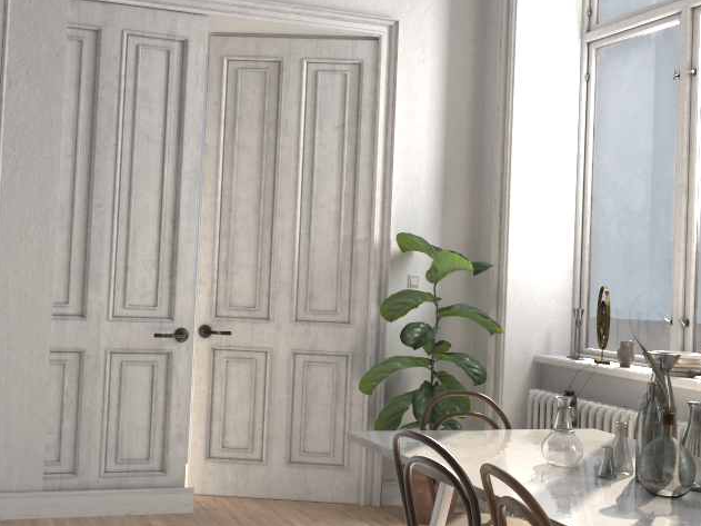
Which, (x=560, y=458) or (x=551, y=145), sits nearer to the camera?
(x=560, y=458)

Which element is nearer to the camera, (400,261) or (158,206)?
(158,206)

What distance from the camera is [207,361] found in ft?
19.6

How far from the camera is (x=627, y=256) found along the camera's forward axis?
5.71m

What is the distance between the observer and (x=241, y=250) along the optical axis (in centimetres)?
599

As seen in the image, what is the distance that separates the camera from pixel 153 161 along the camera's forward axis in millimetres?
5481

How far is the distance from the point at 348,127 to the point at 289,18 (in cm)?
75

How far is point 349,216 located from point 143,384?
5.20ft

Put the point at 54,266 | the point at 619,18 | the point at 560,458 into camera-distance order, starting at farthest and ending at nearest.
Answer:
the point at 619,18 → the point at 54,266 → the point at 560,458

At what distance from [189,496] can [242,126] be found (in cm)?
221

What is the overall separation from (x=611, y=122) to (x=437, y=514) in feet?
10.6

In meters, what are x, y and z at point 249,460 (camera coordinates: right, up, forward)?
(-0.61, -1.20, 5.97)

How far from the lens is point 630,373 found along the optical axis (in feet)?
17.0

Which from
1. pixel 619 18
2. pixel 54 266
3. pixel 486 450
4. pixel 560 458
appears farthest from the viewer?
pixel 619 18

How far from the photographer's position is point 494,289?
597cm

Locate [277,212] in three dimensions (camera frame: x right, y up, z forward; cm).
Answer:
(-45, 30, 597)

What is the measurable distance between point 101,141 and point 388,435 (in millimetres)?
2591

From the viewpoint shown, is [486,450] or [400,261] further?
[400,261]

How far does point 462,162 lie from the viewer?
20.3ft

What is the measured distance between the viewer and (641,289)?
220 inches

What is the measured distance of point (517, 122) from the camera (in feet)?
19.4

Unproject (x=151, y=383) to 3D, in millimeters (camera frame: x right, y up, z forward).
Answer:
(-1116, -673, 5484)

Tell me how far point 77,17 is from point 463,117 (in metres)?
2.43
